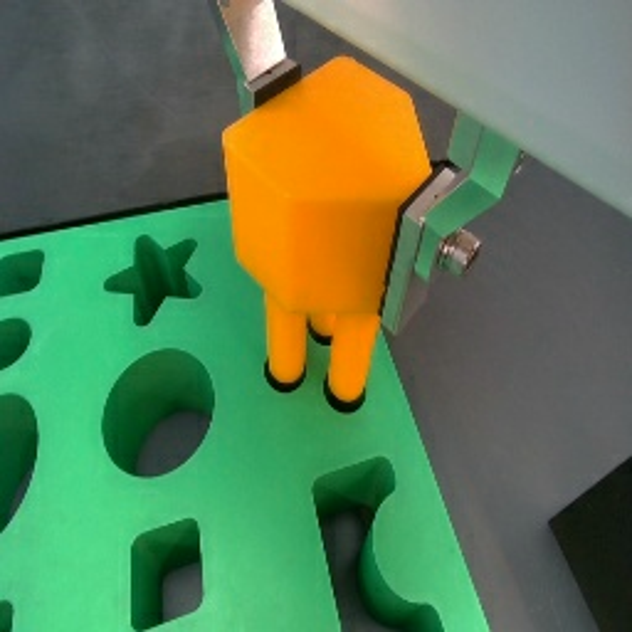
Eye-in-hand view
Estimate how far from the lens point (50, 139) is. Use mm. ~300 millimeters.
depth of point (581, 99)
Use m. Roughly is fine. ~0.06 meters.
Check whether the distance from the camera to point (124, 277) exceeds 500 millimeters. No.
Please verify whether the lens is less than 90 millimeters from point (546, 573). No.
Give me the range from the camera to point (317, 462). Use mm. ~179 millimeters.
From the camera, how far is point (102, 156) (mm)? ~309 millimeters.
